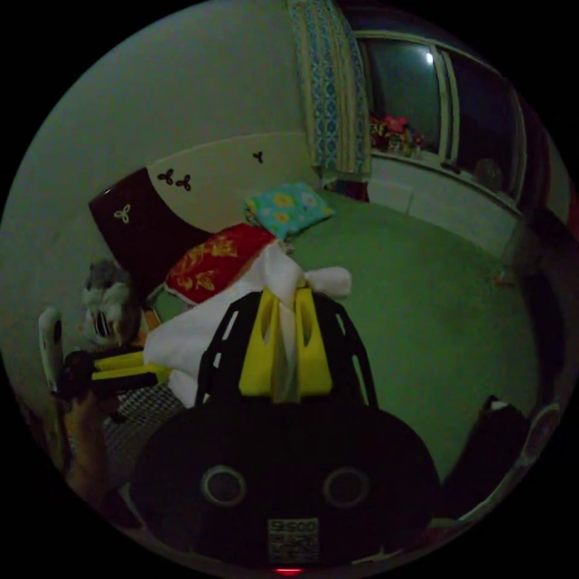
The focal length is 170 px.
Question: I need to know if pixel [170, 185] is closer than 110 centimetres to the camera. Return a boolean.
Answer: true

Question: Please estimate how far pixel [205, 239] lies from pixel [170, 185]. No need to be exact. Tell me briefly.
Answer: The distance is about 37 centimetres.

Question: How much deeper does pixel [205, 239] sit in the image than pixel [412, 414]? No need to be exact. Tell me briefly.
Answer: Looks like 55 centimetres.

